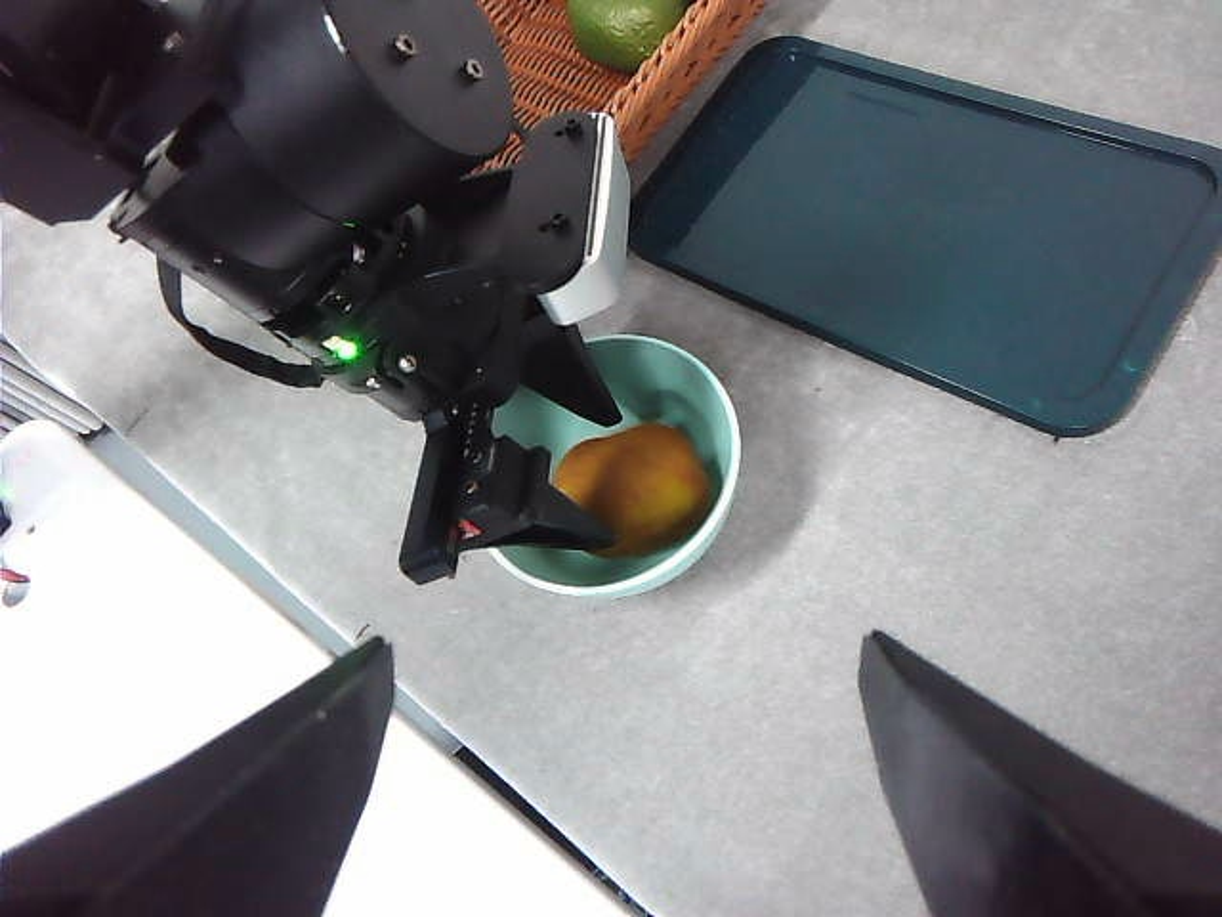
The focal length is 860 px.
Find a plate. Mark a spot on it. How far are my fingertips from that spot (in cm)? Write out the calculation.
Where the fingertips would meet: at (633, 663), depth ≈ 12.3 cm
Plate: at (925, 228), depth ≈ 42.6 cm
Ahead = object depth − fingertip depth = 42.6 − 12.3 = 30.3 cm
Right of the fingertips ≈ 14.6 cm
Down from the fingertips ≈ -14.2 cm
Straight-line distance = √(ahead² + right² + down²) = √(30.3² + 14.6² + (-14.2)²) = 36.5 cm
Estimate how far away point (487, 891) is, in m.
0.356
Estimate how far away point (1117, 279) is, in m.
0.387
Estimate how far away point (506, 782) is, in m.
0.379
